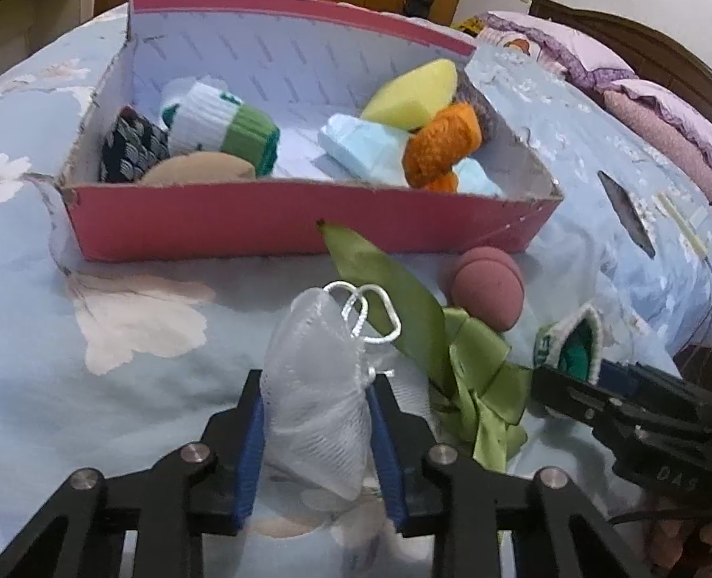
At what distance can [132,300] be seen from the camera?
133 millimetres

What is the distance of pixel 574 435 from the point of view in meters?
0.159

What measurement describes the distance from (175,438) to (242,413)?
44 mm

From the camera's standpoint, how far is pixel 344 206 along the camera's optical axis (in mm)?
159

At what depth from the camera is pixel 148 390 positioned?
116mm

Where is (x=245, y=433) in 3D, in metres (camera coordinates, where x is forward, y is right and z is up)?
(0.082, -0.026, -0.035)

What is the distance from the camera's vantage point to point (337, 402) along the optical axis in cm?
9.6

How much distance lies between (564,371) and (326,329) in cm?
14.2

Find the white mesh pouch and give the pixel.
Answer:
(318, 407)

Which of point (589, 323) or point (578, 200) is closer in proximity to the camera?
point (589, 323)

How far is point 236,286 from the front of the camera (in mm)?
157

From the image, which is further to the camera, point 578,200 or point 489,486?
point 578,200

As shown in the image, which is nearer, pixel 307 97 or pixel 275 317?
pixel 275 317

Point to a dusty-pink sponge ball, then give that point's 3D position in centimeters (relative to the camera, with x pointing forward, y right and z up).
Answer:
[488,290], at (16.3, 6.0, -0.1)

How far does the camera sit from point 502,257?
0.566ft

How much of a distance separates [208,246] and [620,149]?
101.7 centimetres

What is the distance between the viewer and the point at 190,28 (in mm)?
195

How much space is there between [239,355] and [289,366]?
49mm

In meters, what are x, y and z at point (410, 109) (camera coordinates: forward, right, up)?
(0.221, 0.038, 0.115)

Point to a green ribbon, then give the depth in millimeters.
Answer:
(475,376), 148 millimeters

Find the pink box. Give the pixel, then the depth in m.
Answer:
[306, 229], 0.165 m
